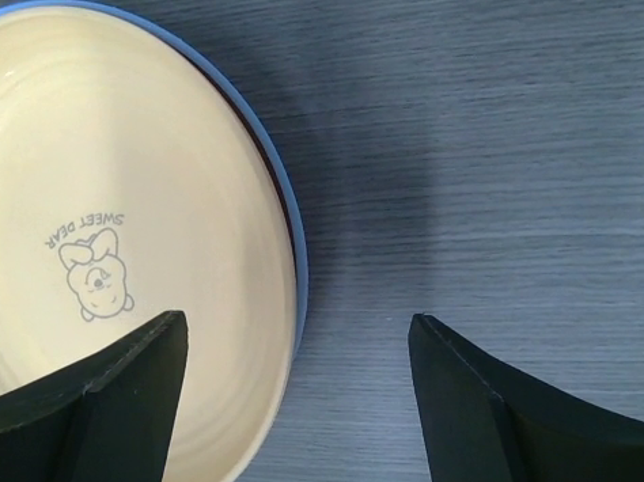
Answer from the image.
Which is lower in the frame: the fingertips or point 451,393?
Point 451,393.
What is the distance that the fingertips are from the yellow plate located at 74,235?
roughly 129 mm
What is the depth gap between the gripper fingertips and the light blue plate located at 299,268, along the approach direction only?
Approximately 34 mm.
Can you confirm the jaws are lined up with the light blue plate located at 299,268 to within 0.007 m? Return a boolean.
False
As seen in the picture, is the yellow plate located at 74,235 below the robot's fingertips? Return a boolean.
False.
